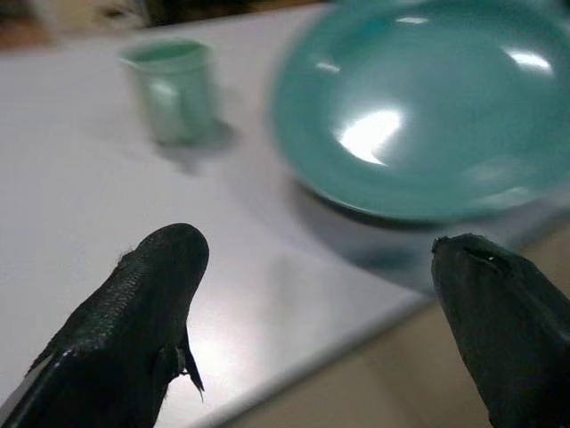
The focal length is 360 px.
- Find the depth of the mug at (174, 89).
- Around 31.7 cm.
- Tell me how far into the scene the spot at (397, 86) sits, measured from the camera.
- Around 27.5 cm.
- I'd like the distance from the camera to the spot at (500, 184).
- Around 21.9 cm.
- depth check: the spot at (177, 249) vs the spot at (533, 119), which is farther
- The spot at (533, 119).
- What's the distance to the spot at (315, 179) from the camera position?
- Around 24.3 cm.
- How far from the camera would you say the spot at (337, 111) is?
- Around 28.1 cm.
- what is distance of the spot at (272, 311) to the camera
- Around 22.9 cm.
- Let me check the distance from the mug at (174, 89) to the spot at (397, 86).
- Around 18.8 cm.
